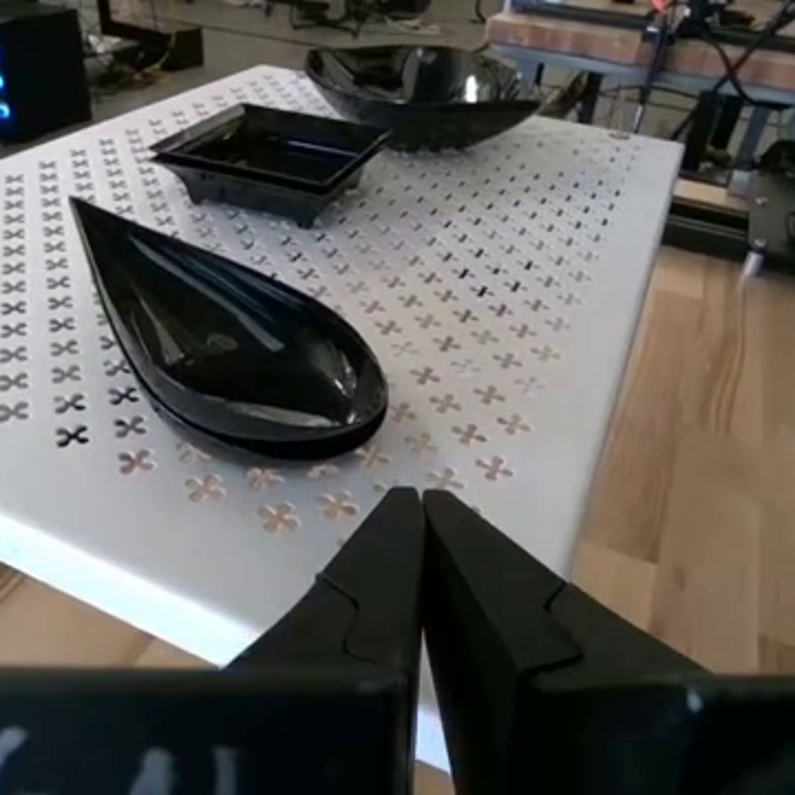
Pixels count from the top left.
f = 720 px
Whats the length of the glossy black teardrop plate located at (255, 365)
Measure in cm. 6.5 centimeters.
